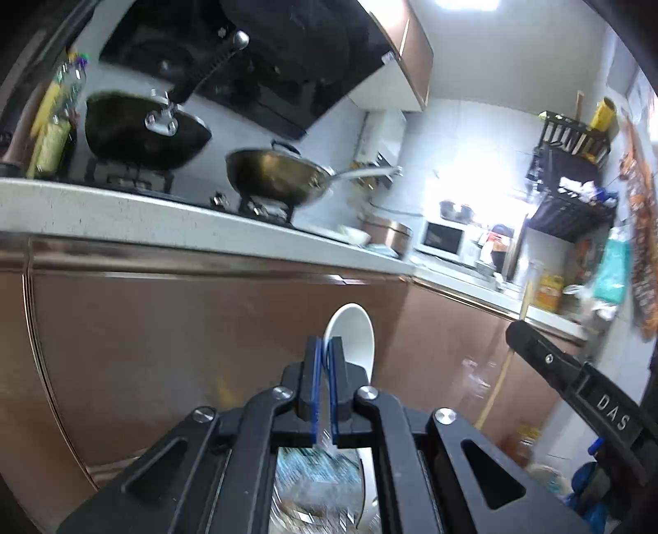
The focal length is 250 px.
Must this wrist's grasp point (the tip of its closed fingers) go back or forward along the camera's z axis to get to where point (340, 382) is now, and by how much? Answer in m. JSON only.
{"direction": "back", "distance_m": 0.042}

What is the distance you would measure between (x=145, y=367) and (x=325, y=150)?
1260mm

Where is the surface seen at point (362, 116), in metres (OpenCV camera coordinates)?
(0.234, -1.007, 1.341)

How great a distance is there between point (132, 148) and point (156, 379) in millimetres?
384

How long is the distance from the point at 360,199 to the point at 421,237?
0.475 metres

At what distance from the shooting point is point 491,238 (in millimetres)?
1281

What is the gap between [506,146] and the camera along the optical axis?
48.13 inches

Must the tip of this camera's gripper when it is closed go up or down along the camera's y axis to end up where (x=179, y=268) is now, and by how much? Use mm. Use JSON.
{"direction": "up", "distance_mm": 44}

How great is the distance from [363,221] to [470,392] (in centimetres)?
113.2

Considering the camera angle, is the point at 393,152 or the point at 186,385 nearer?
the point at 186,385

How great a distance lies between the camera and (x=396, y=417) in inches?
2.60

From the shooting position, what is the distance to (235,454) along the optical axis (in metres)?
0.051

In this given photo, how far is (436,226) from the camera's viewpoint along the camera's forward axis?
1.502 metres

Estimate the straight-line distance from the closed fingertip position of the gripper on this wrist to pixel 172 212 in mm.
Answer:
210

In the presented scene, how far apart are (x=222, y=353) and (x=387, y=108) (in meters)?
1.488

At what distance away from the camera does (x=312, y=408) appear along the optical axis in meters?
0.075

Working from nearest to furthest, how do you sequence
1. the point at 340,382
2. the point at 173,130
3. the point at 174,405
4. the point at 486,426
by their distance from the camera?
1. the point at 340,382
2. the point at 174,405
3. the point at 173,130
4. the point at 486,426

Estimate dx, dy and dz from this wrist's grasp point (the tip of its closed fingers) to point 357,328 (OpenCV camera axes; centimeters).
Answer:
(2.1, -0.1, 2.9)

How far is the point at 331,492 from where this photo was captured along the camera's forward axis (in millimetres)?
277

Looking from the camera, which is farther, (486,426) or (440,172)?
(440,172)

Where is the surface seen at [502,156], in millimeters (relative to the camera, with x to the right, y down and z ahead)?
(1197, -809, 1247)

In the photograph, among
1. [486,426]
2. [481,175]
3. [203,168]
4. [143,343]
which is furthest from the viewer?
[481,175]

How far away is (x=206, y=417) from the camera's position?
0.065 metres

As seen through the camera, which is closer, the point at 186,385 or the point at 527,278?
the point at 186,385

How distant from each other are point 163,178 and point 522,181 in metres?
1.848

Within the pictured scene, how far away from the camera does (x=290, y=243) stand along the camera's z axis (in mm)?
387

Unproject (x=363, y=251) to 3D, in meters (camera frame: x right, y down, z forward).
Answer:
(0.090, -0.060, 0.593)
